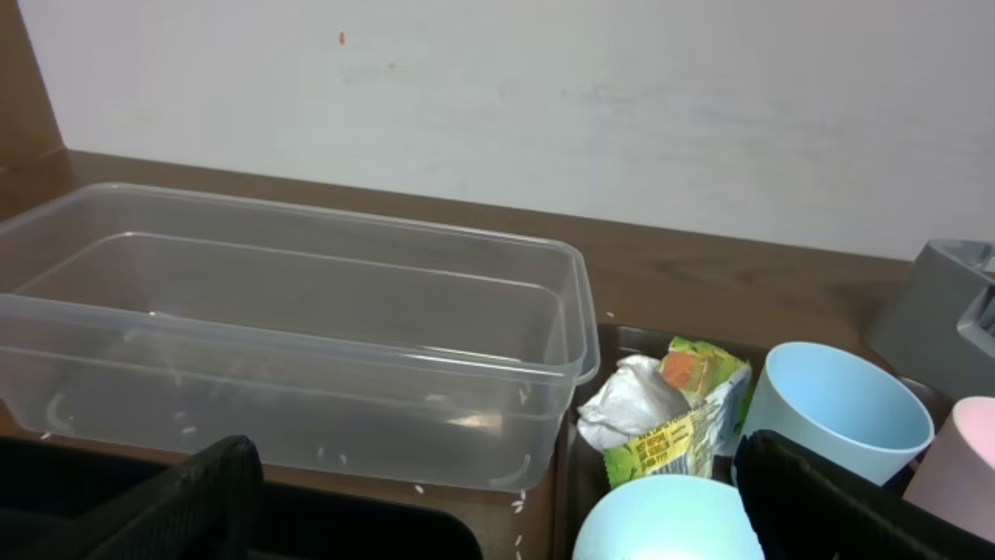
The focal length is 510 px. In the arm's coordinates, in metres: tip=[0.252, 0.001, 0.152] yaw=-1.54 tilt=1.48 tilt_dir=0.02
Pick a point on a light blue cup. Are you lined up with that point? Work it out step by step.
Light blue cup: at (830, 399)
Spot straight below the gripper: below the image
Error right in the image ≈ 0.200 m
Error up in the image ≈ 0.143 m
Image right, in the arm's axes = (cos(yaw), sin(yaw)) = (cos(-1.54), sin(-1.54)) = (0.031, -1.000)
Image up, in the arm's axes = (-sin(yaw), cos(yaw)) = (1.000, 0.031)
Move = error right × image right + error up × image up = 0.200 × (0.031, -1.000) + 0.143 × (1.000, 0.031) = (0.149, -0.196) m
New position = tip + move = (0.252, 0.001) + (0.149, -0.196) = (0.401, -0.195) m
Distance to move = √(0.149² + (-0.196)²) = 0.246 m
Lined up (within 0.02 m)? 0.246 ≥ 0.02, so no
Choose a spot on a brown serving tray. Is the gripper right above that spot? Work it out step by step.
Brown serving tray: at (582, 479)
Spot straight below the gripper: below the image
Error right in the image ≈ 0.070 m
Error up in the image ≈ 0.124 m
Image right, in the arm's axes = (cos(yaw), sin(yaw)) = (cos(-1.54), sin(-1.54)) = (0.031, -1.000)
Image up, in the arm's axes = (-sin(yaw), cos(yaw)) = (1.000, 0.031)
Move = error right × image right + error up × image up = 0.070 × (0.031, -1.000) + 0.124 × (1.000, 0.031) = (0.126, -0.066) m
New position = tip + move = (0.252, 0.001) + (0.126, -0.066) = (0.378, -0.065) m
Distance to move = √(0.126² + (-0.066)²) = 0.142 m
Lined up (within 0.02 m)? 0.142 ≥ 0.02, so no
